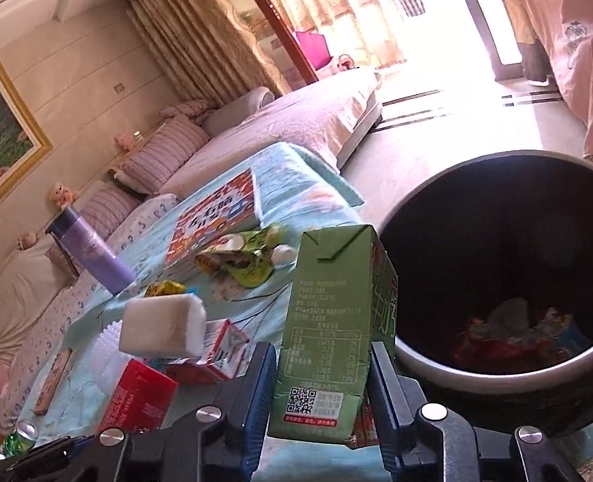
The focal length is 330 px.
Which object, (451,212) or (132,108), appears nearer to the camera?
(451,212)

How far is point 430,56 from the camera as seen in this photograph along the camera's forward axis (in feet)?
9.007

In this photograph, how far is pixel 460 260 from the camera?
10.68 inches

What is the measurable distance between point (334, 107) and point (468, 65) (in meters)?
1.513

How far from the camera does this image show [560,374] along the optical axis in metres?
0.101

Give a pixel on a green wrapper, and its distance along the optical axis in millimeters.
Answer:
(246, 260), 361 millimeters

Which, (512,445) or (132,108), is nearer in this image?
(512,445)

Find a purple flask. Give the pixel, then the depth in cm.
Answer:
(93, 254), 51.7 cm

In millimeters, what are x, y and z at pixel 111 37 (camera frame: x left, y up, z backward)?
(1709, 1886, -2257)

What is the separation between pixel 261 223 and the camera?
42.9 cm

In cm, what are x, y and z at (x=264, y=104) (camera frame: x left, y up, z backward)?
(24.0, 100.0, -227.9)

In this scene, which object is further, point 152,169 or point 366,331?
point 152,169

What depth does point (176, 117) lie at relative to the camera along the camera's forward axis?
240.4 centimetres

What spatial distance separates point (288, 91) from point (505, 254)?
2.483m

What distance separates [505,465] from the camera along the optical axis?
2.14 inches

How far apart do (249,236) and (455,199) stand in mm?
227

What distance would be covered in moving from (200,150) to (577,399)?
2.486 meters

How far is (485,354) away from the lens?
0.691 ft

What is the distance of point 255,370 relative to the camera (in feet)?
0.322

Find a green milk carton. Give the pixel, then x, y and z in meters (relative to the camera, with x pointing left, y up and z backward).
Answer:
(335,327), at (-0.013, -0.029, -0.110)
